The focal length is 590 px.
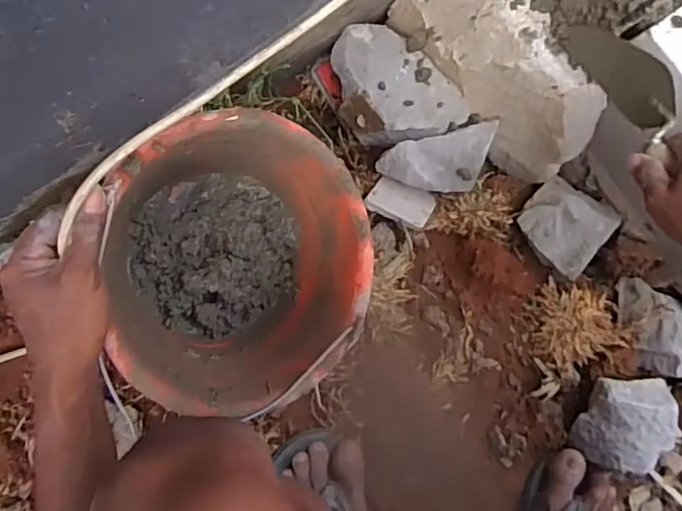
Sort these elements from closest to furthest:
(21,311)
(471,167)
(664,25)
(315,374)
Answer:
(21,311) → (315,374) → (664,25) → (471,167)

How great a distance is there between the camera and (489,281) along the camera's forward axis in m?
0.73

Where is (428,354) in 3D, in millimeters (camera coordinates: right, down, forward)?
(98, 111, 708)

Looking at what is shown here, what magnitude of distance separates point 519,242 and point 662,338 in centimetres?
18.7

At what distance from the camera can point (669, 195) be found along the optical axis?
510 millimetres

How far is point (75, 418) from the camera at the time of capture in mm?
406

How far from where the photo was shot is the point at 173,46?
44.8 centimetres

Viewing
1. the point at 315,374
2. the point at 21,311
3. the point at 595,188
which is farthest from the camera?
the point at 595,188

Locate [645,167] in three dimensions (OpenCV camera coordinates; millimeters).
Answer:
(269, -82, 550)

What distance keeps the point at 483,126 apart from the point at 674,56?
199 millimetres

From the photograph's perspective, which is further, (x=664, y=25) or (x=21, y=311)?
(x=664, y=25)

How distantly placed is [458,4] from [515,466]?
545 millimetres

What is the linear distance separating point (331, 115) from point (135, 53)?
0.42 metres

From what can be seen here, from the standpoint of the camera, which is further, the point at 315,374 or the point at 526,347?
the point at 526,347

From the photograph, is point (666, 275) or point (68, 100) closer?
point (68, 100)

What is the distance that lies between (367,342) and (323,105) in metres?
0.33

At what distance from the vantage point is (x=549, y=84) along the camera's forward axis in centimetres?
66.1

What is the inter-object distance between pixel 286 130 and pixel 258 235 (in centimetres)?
14.5

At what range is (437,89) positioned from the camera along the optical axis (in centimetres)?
72.6

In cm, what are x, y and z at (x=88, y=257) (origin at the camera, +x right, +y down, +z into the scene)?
(-18.0, 0.0, 40.1)

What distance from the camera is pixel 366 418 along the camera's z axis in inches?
27.04

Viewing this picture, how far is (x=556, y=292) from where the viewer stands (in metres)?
0.75

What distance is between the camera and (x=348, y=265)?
52.9cm
